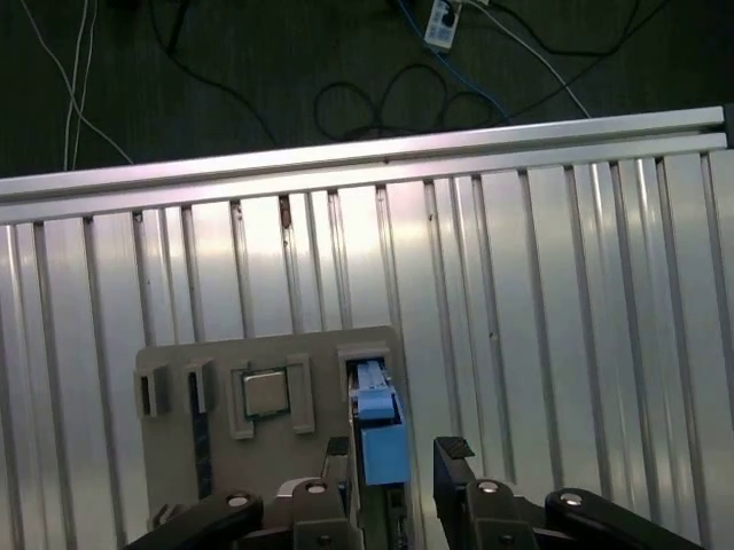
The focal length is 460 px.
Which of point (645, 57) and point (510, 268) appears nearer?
point (510, 268)

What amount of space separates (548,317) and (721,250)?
16.2 cm

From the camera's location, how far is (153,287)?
36.8 cm

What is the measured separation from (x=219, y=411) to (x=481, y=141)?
1.001 ft

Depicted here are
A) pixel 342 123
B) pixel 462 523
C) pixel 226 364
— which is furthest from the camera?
pixel 342 123

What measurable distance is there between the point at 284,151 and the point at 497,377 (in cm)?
25.6

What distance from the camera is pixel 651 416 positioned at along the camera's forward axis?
377 millimetres

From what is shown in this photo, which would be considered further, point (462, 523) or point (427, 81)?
point (427, 81)

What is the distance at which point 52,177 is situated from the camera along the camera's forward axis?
0.365 meters

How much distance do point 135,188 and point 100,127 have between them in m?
1.033

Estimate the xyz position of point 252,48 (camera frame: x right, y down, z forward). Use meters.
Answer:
(-0.301, -0.626, 1.210)

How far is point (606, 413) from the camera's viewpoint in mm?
376

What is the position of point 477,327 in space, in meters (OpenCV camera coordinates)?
(0.093, 0.037, 0.375)

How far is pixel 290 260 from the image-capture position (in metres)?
0.377

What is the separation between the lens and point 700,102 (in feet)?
4.127

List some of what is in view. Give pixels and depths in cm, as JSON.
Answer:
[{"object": "blue-framed silver metal disk", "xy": [267, 393], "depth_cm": 35.0}]

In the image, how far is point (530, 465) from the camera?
14.67 inches

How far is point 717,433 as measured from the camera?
1.240 ft
